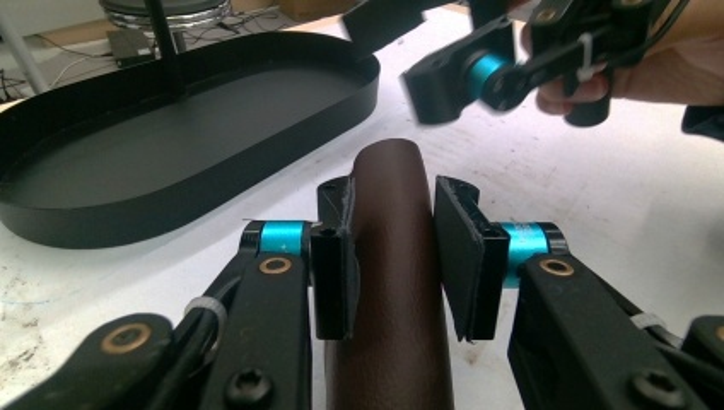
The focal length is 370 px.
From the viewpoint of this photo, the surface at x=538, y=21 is 119 mm away.
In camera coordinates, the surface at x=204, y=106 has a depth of 313 mm.
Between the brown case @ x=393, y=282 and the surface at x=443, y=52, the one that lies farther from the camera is the surface at x=443, y=52.
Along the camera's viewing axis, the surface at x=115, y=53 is 1829 mm out.
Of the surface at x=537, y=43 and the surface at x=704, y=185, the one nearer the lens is the surface at x=537, y=43.
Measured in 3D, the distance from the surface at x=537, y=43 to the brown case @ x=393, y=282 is 93 mm.
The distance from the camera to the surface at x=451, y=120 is 130 mm.
